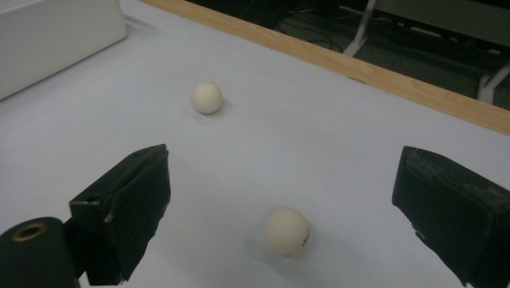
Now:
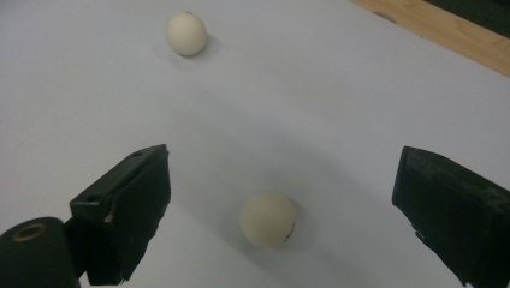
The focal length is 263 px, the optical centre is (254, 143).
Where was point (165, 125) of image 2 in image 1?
[192, 166]
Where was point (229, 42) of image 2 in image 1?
[238, 103]
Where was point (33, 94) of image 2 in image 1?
[83, 147]
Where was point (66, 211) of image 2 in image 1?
hidden
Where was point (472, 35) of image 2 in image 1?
[425, 90]
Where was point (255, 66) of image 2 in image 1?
[260, 119]
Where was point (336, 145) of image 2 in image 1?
[332, 175]
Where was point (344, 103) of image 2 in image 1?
[334, 143]
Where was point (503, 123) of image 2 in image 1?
[461, 151]
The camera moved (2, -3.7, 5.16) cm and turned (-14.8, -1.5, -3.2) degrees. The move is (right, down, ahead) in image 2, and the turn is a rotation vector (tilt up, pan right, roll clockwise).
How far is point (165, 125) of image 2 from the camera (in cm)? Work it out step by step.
In image 1: (192, 166)
Lens distortion: small
Without the rotation = (192, 166) rotated by (14.8, 1.5, 3.2) degrees = (199, 94)
Shift in x = 199 - 165 = 34 px
Pixels from centre = 199 - 254 = -55 px
Depth = (focal length × move right - pixels from centre × move ahead) / shift = (263 × 2 - (-55) × 5.16) / 34 = (526 - (-283.8)) / 34 = 809.8 / 34 = 23.8 cm
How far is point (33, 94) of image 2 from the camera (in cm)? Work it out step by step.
In image 1: (83, 147)
Lens distortion: small
Without the rotation = (83, 147) rotated by (14.8, 1.5, 3.2) degrees = (89, 69)
Shift in x = 89 - 33 = 56 px
Pixels from centre = 89 - 254 = -165 px
Depth = (focal length × move right - pixels from centre × move ahead) / shift = (263 × 2 - (-165) × 5.16) / 56 = (526 - (-851.4)) / 56 = 1377.4 / 56 = 24.6 cm
